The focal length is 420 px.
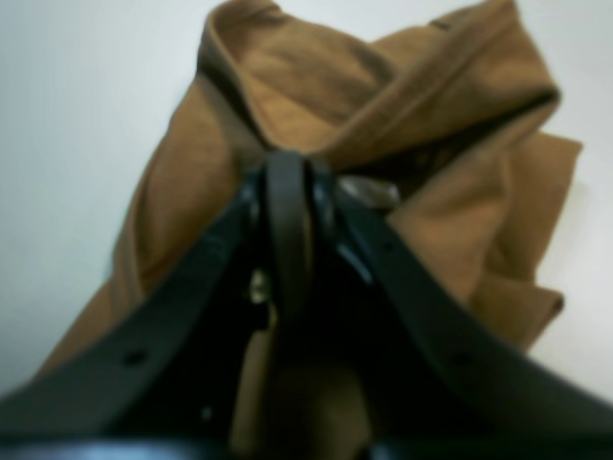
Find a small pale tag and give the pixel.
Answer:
(372, 193)

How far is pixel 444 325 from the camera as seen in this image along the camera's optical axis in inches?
2.54

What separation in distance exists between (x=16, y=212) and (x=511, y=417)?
22.0 centimetres

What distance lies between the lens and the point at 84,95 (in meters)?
0.212

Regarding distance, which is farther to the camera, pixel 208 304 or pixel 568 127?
pixel 568 127

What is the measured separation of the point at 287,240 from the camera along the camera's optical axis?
9.8 cm

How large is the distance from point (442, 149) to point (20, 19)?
0.255 metres

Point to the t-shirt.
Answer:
(453, 139)

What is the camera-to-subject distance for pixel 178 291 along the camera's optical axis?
7.3cm

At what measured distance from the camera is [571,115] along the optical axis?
0.166m

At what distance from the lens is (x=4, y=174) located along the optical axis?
0.666 ft

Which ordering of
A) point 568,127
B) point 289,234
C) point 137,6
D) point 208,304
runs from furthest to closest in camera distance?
point 137,6 > point 568,127 > point 289,234 > point 208,304

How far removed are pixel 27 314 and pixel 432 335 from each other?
18.3 centimetres

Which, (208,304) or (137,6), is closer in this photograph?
(208,304)

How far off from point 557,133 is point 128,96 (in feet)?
0.647

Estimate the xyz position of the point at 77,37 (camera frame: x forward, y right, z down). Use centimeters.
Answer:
(22.6, -12.8, -10.8)

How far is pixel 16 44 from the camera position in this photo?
0.758ft

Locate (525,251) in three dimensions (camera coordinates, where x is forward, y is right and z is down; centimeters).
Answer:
(13.5, 7.0, 0.7)

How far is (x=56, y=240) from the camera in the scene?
0.188 metres
